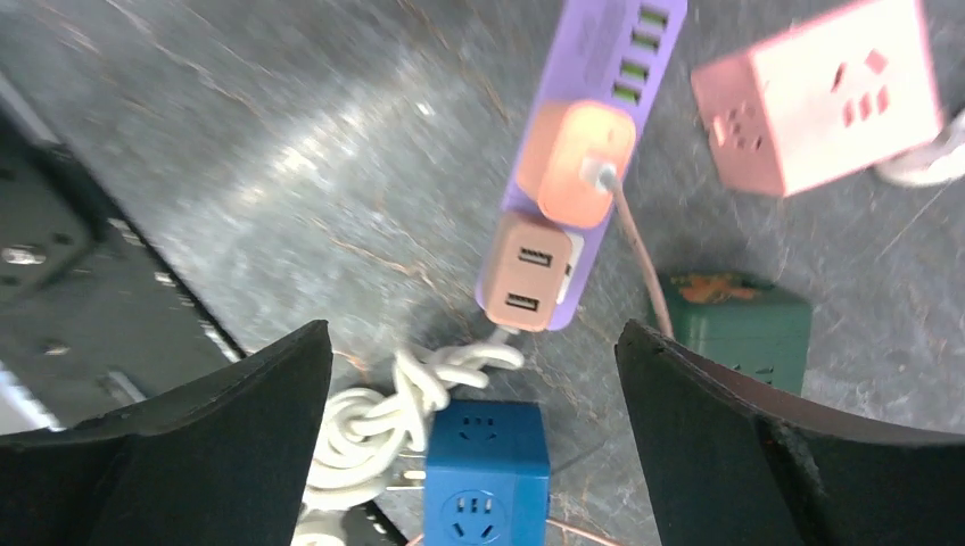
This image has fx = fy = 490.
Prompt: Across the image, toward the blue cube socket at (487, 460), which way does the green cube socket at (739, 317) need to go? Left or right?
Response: left

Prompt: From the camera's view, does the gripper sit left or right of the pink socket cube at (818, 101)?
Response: left

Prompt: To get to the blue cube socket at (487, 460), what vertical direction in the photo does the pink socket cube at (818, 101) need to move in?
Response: down

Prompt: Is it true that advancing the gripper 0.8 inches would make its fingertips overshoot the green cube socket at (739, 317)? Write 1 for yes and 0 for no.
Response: 0

